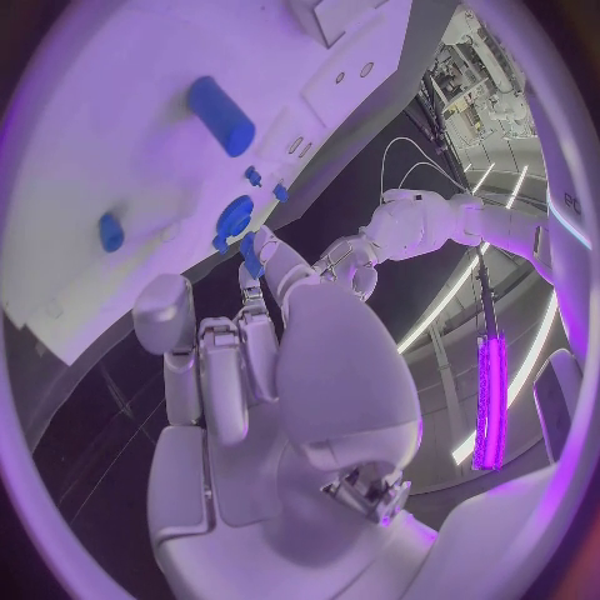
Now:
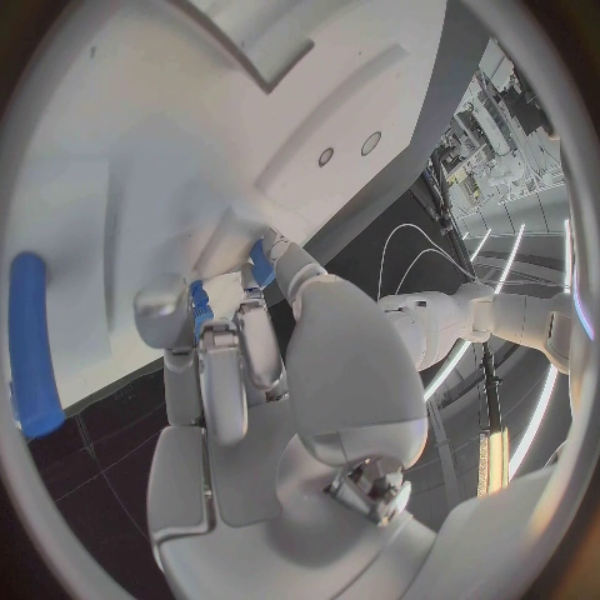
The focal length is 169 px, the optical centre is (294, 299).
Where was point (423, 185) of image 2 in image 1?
[417, 108]
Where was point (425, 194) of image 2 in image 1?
[420, 116]
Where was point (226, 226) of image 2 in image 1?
[281, 119]
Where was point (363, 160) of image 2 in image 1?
[361, 82]
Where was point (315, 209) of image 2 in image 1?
[329, 116]
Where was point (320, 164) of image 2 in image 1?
[336, 83]
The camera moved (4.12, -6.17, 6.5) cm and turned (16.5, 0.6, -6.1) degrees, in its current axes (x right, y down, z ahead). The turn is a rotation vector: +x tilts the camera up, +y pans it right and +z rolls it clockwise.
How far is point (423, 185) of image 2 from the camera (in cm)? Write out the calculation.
Match in image 1: (417, 108)
Lens distortion: too large to triangulate
Estimated depth ≈ 51.9 cm
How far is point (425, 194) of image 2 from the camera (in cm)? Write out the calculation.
Match in image 1: (420, 116)
Lens distortion: too large to triangulate
Estimated depth ≈ 51.2 cm
